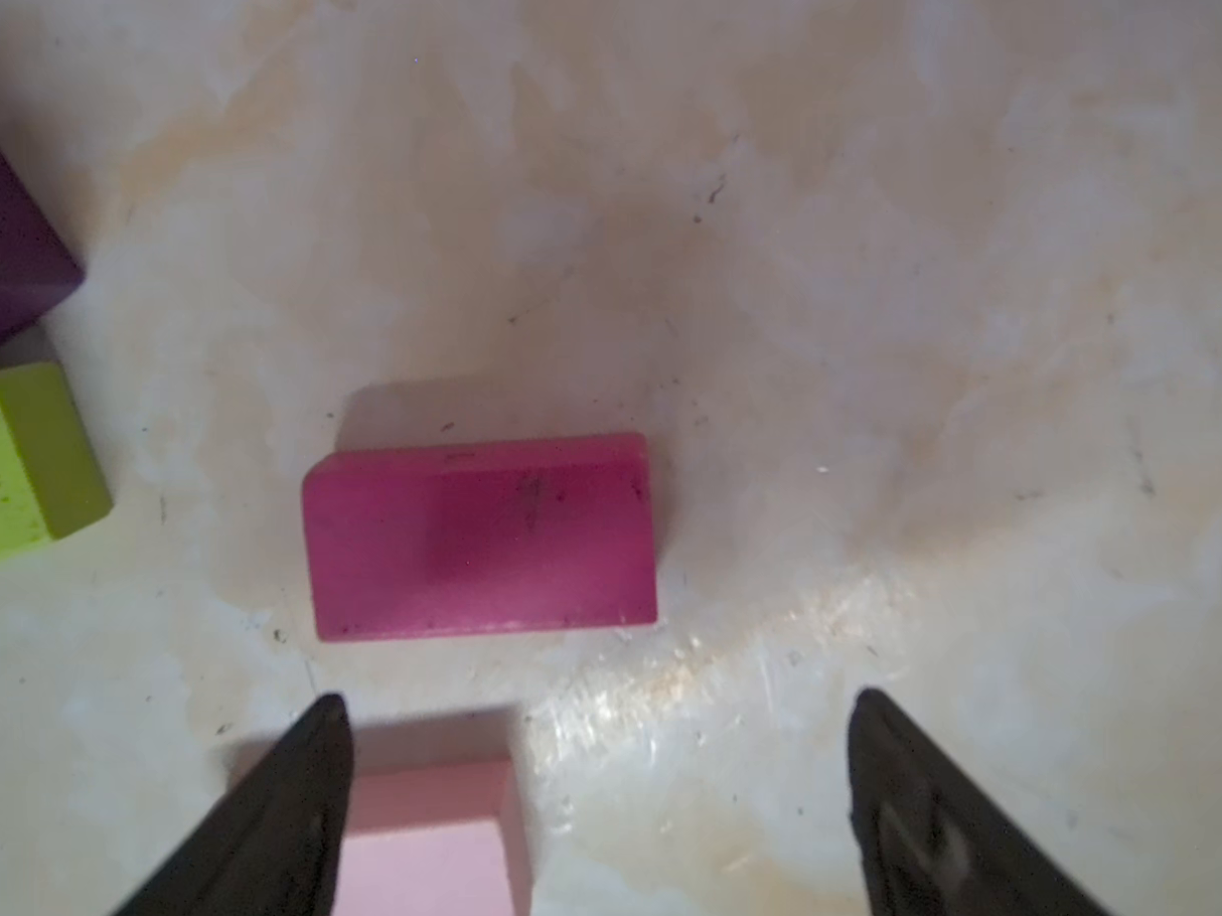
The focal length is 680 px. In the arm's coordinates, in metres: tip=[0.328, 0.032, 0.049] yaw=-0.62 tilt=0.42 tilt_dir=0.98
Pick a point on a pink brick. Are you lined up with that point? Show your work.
Pink brick: at (436, 872)
Spot straight below the gripper: (598, 620)
Gap right in the picture ≈ -0.029 m
Gap up in the picture ≈ -0.038 m
Picture right, in the arm's axes = (cos(yaw), sin(yaw)) = (cos(-0.62), sin(-0.62)) = (0.814, -0.581)
Picture up, in the arm's axes = (-sin(yaw), cos(yaw)) = (0.581, 0.814)
Move = gap right × picture right + gap up × picture up = -0.029 × (0.814, -0.581) + (-0.038) × (0.581, 0.814) = (-0.046, -0.014) m
Target = tip + move = (0.328, 0.032) + (-0.046, -0.014) = (0.282, 0.018) m
Length of the move = √((-0.046)² + (-0.014)²) = 0.048 m
Lined up (within 0.02 m)? 0.048 ≥ 0.02, so no
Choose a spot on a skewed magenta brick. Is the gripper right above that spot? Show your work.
Skewed magenta brick: at (496, 536)
Spot straight below the gripper: (598, 620)
Gap right in the picture ≈ -0.017 m
Gap up in the picture ≈ 0.021 m
Picture right, in the arm's axes = (cos(yaw), sin(yaw)) = (cos(-0.62), sin(-0.62)) = (0.814, -0.581)
Picture up, in the arm's axes = (-sin(yaw), cos(yaw)) = (0.581, 0.814)
Move = gap right × picture right + gap up × picture up = -0.017 × (0.814, -0.581) + 0.021 × (0.581, 0.814) = (-0.002, 0.027) m
Target = tip + move = (0.328, 0.032) + (-0.002, 0.027) = (0.326, 0.059) m
Length of the move = √((-0.002)² + 0.027²) = 0.027 m
Lined up (within 0.02 m)? 0.027 ≥ 0.02, so no
